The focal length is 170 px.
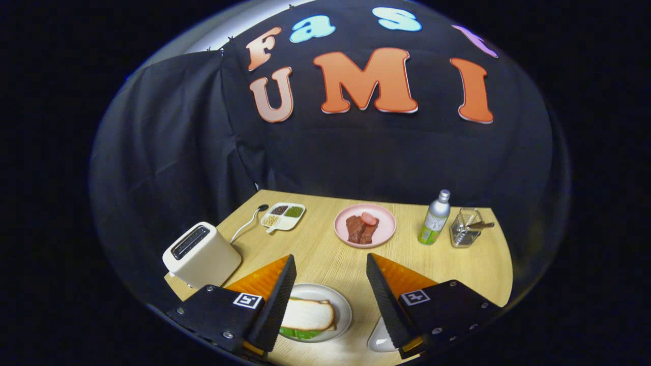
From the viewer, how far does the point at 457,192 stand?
509 mm

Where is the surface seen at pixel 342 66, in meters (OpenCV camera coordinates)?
(0.046, -0.507, 0.435)

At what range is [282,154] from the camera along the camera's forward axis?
84.5cm

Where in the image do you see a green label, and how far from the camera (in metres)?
(435, 218), 0.322 metres

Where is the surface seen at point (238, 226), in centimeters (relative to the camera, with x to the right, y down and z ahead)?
(-35.7, 16.5, 56.9)

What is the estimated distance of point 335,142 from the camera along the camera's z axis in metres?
0.650

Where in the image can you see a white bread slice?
(307, 314)

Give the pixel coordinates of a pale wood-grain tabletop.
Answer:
(325, 254)

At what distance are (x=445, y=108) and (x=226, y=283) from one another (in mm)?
905

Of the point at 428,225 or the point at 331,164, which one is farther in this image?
the point at 331,164

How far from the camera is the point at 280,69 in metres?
0.528

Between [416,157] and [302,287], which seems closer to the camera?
[302,287]

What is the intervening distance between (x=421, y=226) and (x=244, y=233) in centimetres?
59.6

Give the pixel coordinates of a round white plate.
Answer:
(344, 304)

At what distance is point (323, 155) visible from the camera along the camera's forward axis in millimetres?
716

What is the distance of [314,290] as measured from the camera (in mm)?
298

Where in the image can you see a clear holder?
(465,228)

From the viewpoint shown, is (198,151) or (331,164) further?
(198,151)

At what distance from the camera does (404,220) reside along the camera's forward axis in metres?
0.480

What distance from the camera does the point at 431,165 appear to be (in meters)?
0.513

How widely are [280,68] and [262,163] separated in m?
0.698

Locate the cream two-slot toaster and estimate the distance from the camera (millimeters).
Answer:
(201,255), 276 millimeters

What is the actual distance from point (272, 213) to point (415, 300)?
1.991ft
